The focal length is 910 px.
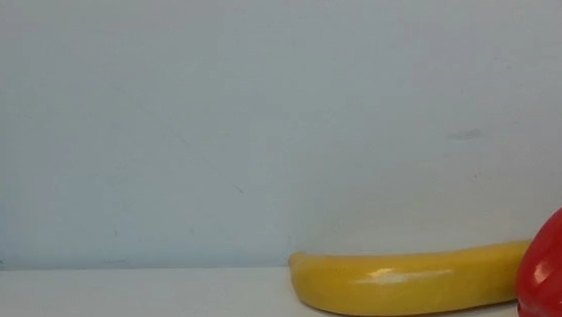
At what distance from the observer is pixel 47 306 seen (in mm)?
567

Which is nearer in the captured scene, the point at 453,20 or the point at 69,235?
the point at 453,20

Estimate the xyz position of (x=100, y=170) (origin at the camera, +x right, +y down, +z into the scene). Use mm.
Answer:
(-117, 8, 591)

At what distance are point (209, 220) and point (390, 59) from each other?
0.157 meters

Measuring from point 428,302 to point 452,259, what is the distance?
1.11 inches

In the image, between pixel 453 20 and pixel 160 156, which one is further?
pixel 160 156

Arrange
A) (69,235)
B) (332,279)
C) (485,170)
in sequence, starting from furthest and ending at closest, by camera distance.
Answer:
(69,235) → (485,170) → (332,279)

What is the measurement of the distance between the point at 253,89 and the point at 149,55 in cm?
6.6

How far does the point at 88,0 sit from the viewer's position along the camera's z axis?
548mm

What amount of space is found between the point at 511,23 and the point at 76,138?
27.3 cm

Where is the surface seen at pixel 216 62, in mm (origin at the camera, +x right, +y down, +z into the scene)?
(-39, -57, 555)

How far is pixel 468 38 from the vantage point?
1.759 ft

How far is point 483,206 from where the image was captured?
1.882ft

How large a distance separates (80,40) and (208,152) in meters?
0.103

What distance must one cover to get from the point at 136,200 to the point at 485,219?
0.734 feet

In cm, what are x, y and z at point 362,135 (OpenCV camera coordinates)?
(5.0, -1.4, 56.4)

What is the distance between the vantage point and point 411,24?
1.759 ft

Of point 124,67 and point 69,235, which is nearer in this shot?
point 124,67

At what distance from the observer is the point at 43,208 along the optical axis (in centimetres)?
60.5

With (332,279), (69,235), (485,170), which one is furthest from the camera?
(69,235)

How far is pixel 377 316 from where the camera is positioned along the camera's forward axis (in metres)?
0.527

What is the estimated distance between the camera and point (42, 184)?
59.9 centimetres

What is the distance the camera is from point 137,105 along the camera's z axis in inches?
22.48
